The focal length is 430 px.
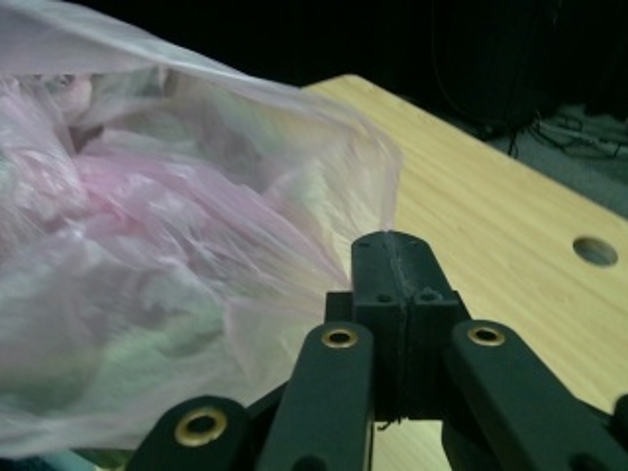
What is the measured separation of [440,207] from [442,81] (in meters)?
1.37

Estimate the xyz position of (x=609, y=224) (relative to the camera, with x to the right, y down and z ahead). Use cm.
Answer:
(36.7, -1.3, 49.8)

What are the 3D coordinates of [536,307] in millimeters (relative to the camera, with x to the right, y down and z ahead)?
(224, 72, 411)

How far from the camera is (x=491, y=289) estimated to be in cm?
42.9

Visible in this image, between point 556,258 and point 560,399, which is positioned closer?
point 560,399

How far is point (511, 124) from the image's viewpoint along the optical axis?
1.77 metres

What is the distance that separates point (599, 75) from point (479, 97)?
0.79 m

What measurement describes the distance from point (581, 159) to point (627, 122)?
44.4cm

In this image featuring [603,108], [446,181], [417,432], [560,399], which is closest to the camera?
[560,399]

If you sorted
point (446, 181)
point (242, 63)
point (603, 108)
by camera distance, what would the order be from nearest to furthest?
point (446, 181) → point (242, 63) → point (603, 108)

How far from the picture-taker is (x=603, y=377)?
1.158 feet

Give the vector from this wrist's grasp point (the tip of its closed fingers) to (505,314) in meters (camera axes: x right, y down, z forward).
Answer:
(0.170, 0.072, 0.294)

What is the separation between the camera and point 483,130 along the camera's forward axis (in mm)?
1822

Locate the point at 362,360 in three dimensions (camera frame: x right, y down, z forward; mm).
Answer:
(7, 19, 64)

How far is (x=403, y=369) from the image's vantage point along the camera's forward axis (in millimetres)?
79

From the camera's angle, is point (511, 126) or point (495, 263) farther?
point (511, 126)

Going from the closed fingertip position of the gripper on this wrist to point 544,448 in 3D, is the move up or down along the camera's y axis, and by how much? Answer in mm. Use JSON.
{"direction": "down", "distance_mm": 18}

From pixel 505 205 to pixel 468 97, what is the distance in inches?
53.56

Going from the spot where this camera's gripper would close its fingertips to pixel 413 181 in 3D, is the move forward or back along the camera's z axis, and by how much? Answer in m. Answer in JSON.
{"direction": "forward", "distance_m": 0.456}

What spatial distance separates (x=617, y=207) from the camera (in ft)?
4.97

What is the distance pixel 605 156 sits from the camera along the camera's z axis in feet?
5.79

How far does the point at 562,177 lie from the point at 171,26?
1.52 metres

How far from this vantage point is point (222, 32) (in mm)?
1383

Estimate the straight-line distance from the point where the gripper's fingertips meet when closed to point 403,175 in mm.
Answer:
486

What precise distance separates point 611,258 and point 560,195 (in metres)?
0.12

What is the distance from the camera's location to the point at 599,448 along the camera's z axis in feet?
0.15
